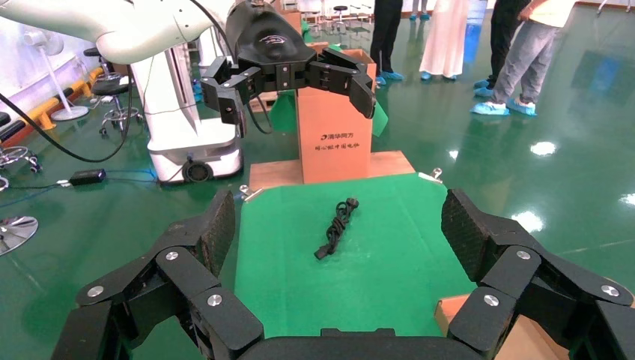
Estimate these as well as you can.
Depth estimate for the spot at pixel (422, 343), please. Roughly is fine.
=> 7 cm
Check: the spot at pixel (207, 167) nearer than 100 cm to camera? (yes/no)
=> no
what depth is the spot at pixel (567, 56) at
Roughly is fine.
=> 414 cm
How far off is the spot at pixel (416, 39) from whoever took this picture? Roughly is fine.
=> 488 cm
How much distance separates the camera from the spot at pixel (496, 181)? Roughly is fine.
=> 207 cm
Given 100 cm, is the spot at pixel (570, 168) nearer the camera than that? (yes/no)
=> no
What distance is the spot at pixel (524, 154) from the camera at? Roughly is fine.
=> 232 cm
